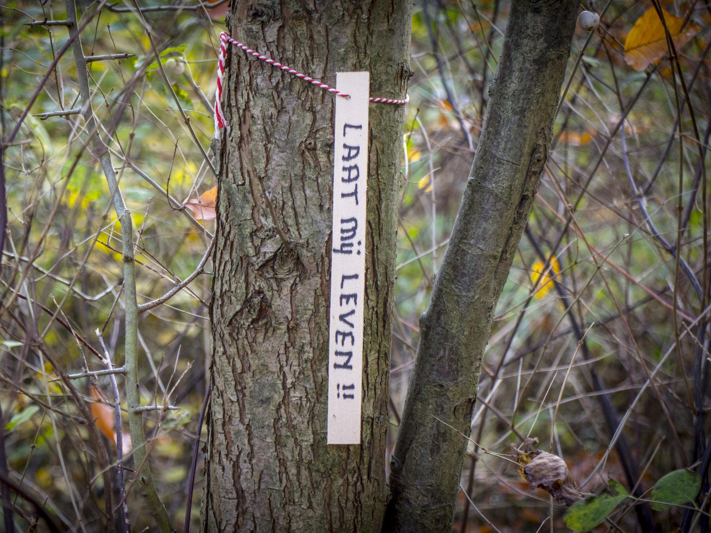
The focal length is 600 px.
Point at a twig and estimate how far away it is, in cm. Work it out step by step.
Pixel: (180, 283)
Opposite edges: (138, 312), (215, 239)
Apparent size = √((215 − 138)² + (312 − 239)²) = 106 px
True size ≈ 9.2 cm
Depth = focal length × true size / apparent size = 600 × 9.2 / 106 = 52.1 cm
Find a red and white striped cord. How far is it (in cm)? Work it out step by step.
Pixel: (280, 66)
Opposite edges: (218, 72), (408, 97)
Apparent size = √((408 − 218)² + (97 − 72)²) = 192 px
True size ≈ 14.9 cm
Depth = focal length × true size / apparent size = 600 × 14.9 / 192 = 46.6 cm
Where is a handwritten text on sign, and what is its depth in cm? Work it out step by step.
Pixel: (348, 258)
Opposite edges: (342, 442), (353, 72)
Apparent size = √((353 − 342)² + (442 − 72)²) = 370 px
True size ≈ 27.7 cm
Depth = focal length × true size / apparent size = 600 × 27.7 / 370 = 44.9 cm
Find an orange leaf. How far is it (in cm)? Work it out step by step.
Pixel: (654, 37)
Opposite edges: (625, 55), (685, 20)
Apparent size = √((685 − 625)² + (55 − 20)²) = 69 px
True size ≈ 7.5 cm
Depth = focal length × true size / apparent size = 600 × 7.5 / 69 = 65.2 cm
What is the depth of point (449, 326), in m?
0.482
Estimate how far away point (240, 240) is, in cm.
45.3
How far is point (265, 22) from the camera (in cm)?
43.7
